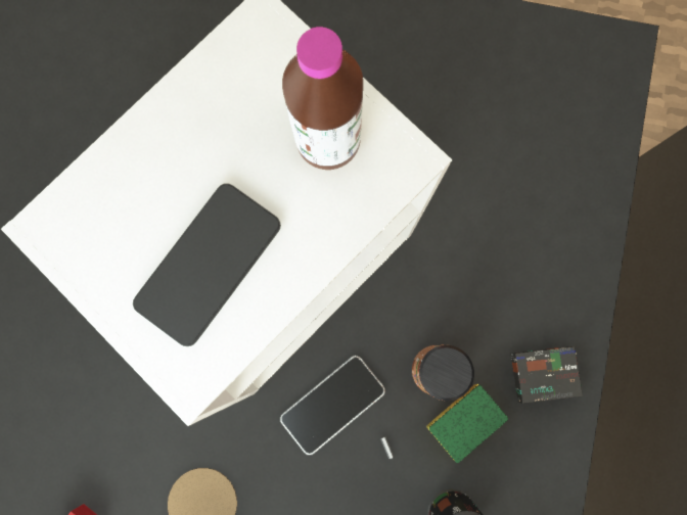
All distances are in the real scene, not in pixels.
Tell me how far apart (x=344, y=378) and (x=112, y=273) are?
0.466 metres

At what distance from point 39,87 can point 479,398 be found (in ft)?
2.771

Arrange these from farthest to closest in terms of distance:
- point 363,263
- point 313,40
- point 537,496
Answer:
point 537,496 > point 363,263 > point 313,40

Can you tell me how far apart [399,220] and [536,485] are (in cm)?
46.3

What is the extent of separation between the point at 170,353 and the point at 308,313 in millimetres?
233

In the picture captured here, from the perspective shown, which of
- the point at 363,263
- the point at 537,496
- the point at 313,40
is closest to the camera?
the point at 313,40

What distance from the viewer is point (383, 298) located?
100.3 centimetres

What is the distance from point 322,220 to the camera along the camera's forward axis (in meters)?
0.604

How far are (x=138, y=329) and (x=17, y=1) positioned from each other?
771mm

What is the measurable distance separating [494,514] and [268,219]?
61.8 cm

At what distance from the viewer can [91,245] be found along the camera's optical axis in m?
0.602

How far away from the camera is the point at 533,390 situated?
0.955m

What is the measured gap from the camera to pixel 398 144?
613mm

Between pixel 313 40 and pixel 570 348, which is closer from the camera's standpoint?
pixel 313 40

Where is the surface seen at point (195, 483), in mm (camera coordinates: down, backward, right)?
(333, -964, -218)

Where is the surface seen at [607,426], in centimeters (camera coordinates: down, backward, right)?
(38.6, -150.6, 60.3)

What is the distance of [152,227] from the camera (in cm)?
60.4

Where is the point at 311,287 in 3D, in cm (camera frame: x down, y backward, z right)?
(2.7, -59.5, -2.9)

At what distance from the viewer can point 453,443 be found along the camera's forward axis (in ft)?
3.097

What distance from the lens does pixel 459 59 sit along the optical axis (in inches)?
41.50

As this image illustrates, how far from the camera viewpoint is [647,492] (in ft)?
4.138

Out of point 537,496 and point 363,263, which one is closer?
point 363,263
